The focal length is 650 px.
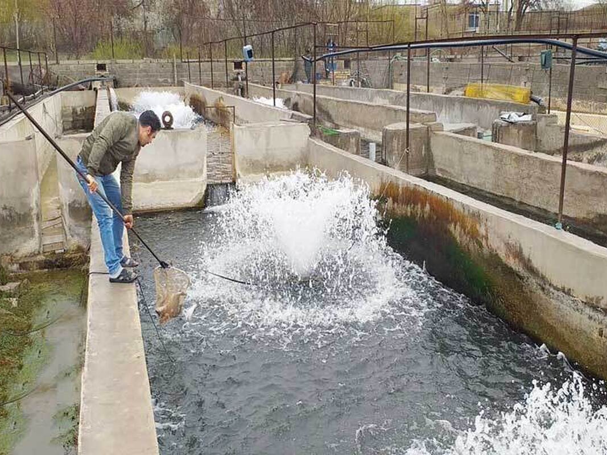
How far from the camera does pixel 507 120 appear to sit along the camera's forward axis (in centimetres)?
1354

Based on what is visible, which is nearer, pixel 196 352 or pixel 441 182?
pixel 196 352

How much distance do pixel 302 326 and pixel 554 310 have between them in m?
2.65

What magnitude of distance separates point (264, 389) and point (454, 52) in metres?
36.0

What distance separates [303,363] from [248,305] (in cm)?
149

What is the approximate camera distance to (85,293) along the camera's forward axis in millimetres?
7987

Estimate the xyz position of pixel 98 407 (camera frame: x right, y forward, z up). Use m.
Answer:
(-1.26, 3.98, -1.11)

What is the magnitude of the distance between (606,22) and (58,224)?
42.1 metres

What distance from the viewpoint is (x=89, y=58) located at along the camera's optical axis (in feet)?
123

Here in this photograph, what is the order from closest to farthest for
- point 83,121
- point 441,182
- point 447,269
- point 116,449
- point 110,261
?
1. point 116,449
2. point 110,261
3. point 447,269
4. point 441,182
5. point 83,121

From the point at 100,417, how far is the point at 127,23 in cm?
4386

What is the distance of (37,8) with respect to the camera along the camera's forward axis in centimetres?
4126

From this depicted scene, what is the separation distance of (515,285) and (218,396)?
3.53 m

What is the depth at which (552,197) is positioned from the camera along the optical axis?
10207mm

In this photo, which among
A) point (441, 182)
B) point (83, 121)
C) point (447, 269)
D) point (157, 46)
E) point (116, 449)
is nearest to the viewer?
point (116, 449)

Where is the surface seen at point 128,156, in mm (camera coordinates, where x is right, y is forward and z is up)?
(-1595, 5891, 652)

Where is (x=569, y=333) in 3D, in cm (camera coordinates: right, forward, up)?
(265, 644, -106)

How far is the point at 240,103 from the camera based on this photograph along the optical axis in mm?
18944

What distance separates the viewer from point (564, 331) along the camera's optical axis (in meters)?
6.52

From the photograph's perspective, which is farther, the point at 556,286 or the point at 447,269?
the point at 447,269

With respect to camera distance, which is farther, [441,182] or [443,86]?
[443,86]

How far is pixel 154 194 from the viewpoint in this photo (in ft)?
37.5

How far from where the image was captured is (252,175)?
12.5 m
